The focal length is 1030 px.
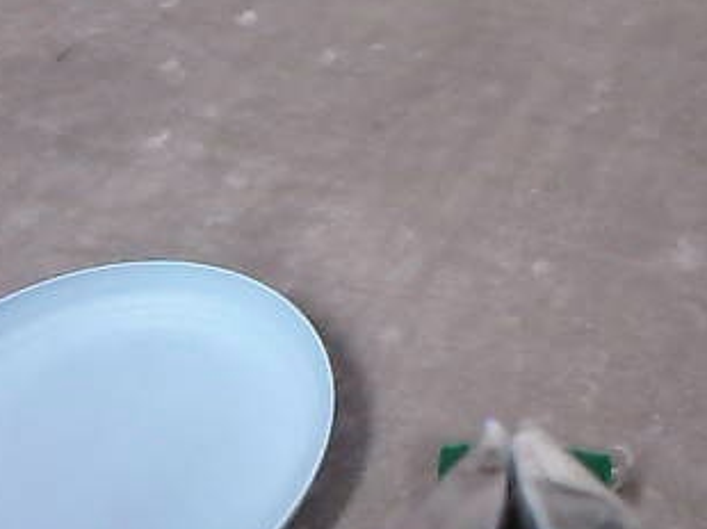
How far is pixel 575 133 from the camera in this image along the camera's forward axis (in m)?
0.59

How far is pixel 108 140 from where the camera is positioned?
0.65 metres

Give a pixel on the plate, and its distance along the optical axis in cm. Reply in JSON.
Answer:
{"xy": [87, 450], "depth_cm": 47.0}

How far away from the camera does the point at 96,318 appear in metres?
0.52

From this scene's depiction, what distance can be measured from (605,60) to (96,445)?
386 millimetres

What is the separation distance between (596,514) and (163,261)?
0.48 m

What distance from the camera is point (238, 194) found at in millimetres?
595

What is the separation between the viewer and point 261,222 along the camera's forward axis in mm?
574

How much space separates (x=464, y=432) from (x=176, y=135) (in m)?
0.29

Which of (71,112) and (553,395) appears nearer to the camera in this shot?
(553,395)

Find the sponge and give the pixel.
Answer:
(603, 464)

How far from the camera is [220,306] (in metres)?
0.51

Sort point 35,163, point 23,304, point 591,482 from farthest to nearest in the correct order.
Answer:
point 35,163, point 23,304, point 591,482

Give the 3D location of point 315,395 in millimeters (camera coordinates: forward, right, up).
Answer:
(456, -16, -57)

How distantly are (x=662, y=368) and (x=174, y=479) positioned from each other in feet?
0.72

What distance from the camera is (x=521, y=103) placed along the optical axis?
62.4cm

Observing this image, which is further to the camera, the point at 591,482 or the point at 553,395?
the point at 553,395

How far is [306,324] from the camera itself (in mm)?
473

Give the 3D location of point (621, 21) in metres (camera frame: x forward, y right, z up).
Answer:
(0.681, 0.181, 0.166)
